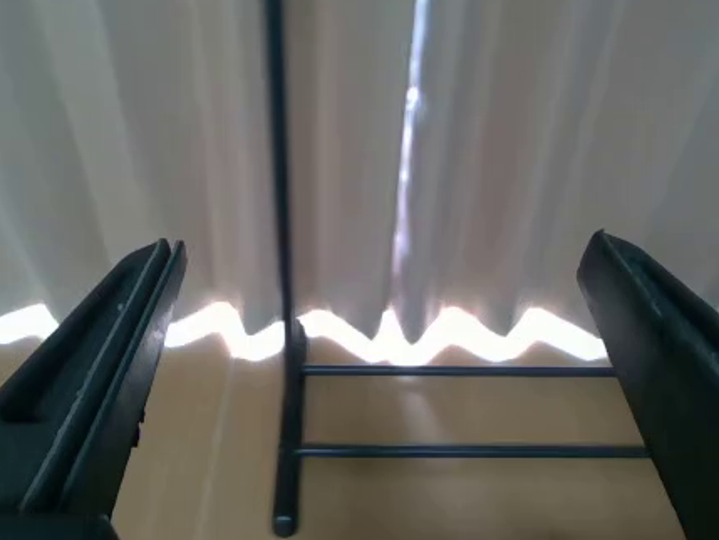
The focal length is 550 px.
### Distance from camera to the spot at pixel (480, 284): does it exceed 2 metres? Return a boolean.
False

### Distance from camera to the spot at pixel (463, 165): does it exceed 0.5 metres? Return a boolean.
True

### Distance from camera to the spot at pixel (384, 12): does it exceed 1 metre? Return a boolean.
False

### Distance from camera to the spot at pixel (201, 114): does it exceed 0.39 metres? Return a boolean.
True

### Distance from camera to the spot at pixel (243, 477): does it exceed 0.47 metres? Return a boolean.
True

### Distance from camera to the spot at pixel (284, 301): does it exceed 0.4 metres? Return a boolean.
True

